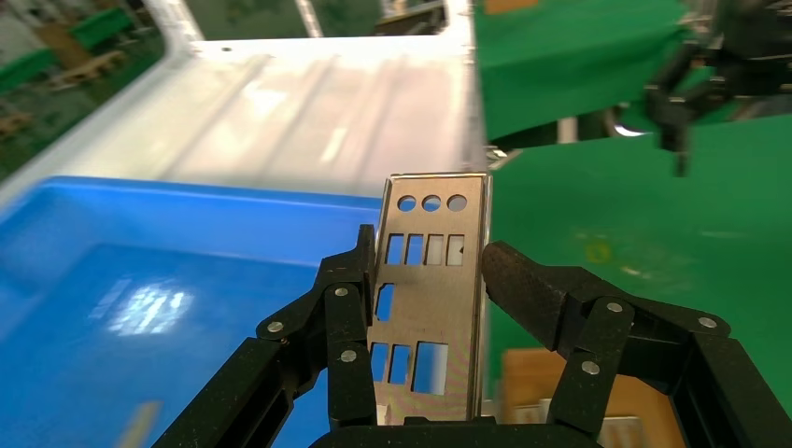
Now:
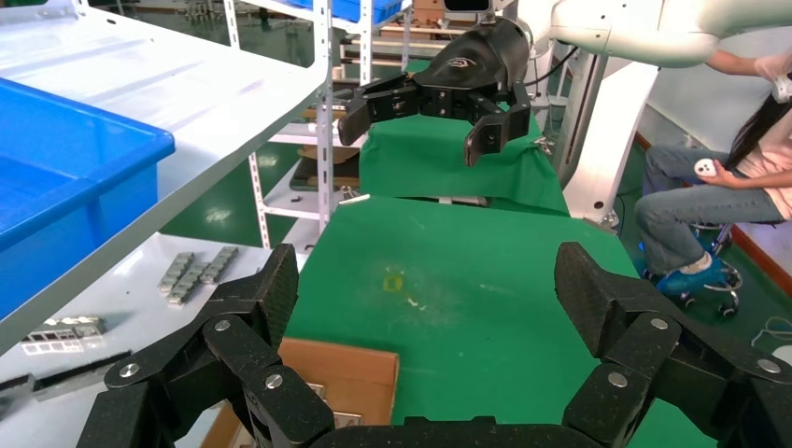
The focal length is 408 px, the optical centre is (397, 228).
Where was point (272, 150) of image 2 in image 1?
hidden
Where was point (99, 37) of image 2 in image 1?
[225, 72]
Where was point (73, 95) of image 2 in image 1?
[253, 155]
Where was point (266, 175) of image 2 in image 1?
hidden
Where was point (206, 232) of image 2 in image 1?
hidden
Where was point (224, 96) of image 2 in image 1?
[382, 103]
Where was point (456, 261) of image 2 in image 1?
[659, 209]
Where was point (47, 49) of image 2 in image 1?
[197, 106]
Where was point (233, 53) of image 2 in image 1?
[354, 43]
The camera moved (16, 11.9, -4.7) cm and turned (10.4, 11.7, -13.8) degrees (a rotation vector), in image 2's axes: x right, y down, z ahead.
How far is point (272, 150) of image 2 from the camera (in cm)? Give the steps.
Match in image 1: hidden, so can't triangulate
Depth: about 311.9 cm
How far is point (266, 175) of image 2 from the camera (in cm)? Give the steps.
Match in image 1: hidden, so can't triangulate
Depth: about 279.7 cm
